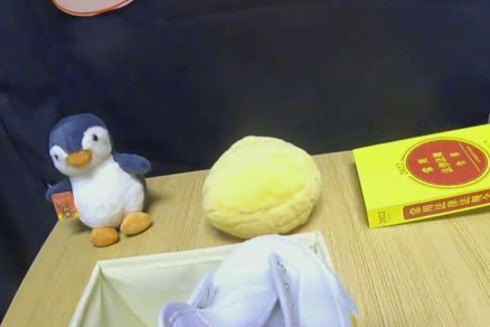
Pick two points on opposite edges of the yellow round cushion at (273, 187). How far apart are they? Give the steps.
Actual size ≈ 15.6 cm
Opposite edges: (203, 187), (321, 187)
Size in the image = 321 - 203 = 118 px
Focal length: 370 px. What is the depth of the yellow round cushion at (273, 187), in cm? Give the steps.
Distance from the camera = focal length · actual size / size in the image = 370 · 15.6 / 118 = 48.9 cm
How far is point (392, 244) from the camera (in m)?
0.462
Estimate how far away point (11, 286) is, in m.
0.712
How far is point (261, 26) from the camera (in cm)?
60.1
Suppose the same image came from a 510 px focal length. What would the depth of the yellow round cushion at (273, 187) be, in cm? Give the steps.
Distance from the camera = focal length · actual size / size in the image = 510 · 15.6 / 118 = 67.4 cm
